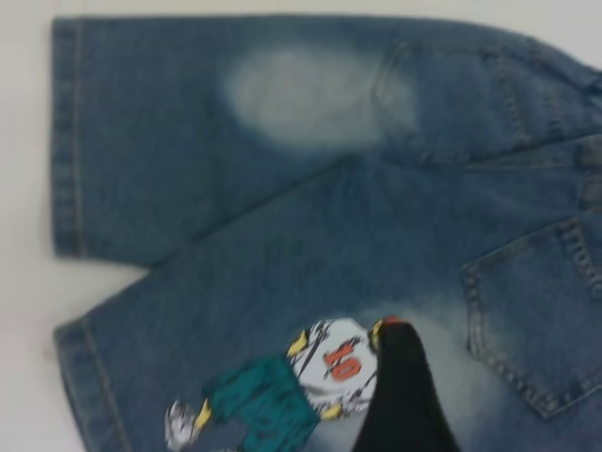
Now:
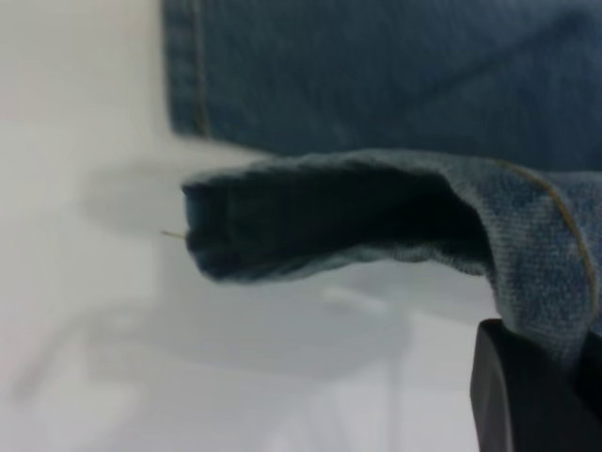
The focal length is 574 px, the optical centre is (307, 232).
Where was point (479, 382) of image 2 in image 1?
on the gripper
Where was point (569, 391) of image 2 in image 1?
on the gripper
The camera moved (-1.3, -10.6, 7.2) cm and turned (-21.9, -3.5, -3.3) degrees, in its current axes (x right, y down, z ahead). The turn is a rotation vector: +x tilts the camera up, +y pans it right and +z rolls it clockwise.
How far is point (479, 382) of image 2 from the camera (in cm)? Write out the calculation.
Same point in image 1: it moves with the camera, so can't triangulate
Depth by eye ≈ 12.5 cm
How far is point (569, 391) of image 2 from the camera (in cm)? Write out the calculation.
Same point in image 1: it moves with the camera, so can't triangulate
Depth by eye ≈ 9.8 cm
